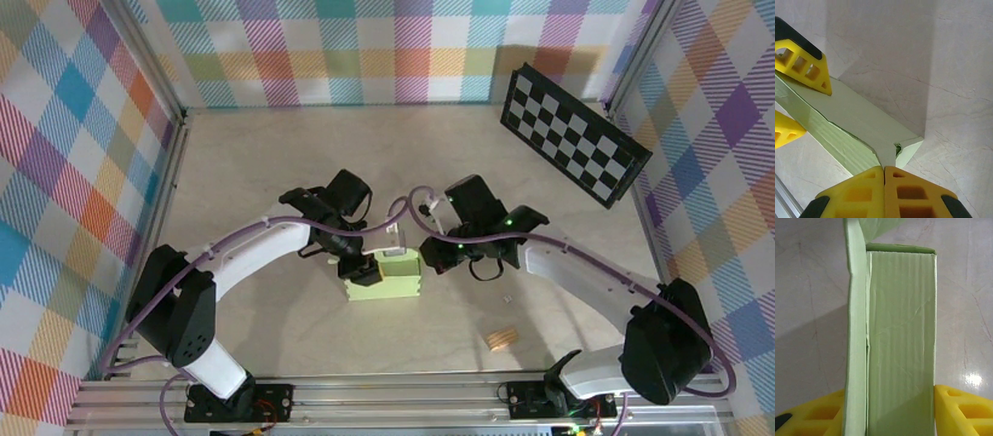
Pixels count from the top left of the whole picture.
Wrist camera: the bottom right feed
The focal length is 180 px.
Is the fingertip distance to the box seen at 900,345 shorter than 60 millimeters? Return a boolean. true
